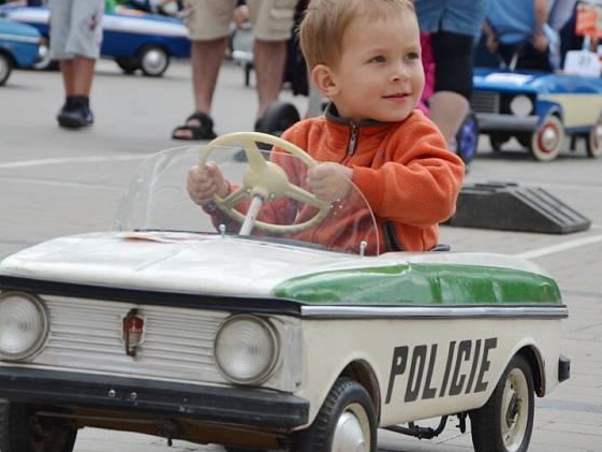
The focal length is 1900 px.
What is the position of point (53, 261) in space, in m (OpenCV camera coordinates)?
(-0.53, 0.08, 4.07)

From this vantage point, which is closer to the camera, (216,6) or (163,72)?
(216,6)

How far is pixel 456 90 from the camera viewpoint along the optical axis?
1006cm

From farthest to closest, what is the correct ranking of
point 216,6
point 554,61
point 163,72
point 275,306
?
point 163,72, point 554,61, point 216,6, point 275,306

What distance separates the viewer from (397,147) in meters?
4.76

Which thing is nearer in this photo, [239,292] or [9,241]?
[239,292]

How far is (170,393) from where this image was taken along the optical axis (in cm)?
388

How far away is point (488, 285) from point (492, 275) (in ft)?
0.14

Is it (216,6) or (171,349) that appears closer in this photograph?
(171,349)

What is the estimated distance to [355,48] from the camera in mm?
4704

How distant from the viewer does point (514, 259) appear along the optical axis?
5.03 m

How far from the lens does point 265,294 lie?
3904 mm

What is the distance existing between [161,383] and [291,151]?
839 mm

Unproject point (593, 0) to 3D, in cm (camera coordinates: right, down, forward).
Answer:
(246, -189, 1597)

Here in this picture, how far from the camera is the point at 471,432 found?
4840 millimetres

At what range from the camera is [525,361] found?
5.01 m

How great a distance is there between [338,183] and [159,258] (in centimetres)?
58

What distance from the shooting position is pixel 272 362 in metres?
3.88

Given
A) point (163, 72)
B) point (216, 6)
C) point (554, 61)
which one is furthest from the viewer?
point (163, 72)

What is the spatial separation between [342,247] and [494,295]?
0.50m

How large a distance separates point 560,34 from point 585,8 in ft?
3.21

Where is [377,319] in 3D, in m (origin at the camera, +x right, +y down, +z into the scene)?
(0.17, 0.21, 4.21)

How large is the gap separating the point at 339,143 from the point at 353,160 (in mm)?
81
